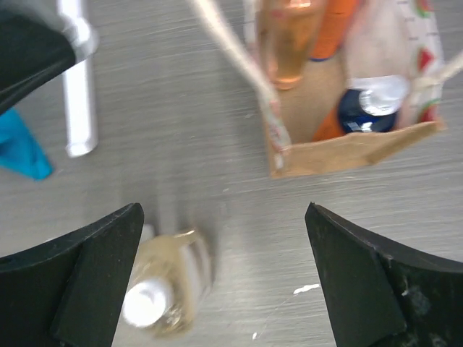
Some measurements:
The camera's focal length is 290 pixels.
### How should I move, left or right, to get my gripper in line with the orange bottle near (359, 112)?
Right

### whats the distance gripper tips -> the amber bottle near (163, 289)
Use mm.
108 mm

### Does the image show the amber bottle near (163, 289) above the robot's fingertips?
No

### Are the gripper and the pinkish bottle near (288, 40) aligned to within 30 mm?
No

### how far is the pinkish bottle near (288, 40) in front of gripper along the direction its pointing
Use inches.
8.0 in

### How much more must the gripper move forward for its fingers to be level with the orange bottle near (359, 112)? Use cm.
11.6 cm

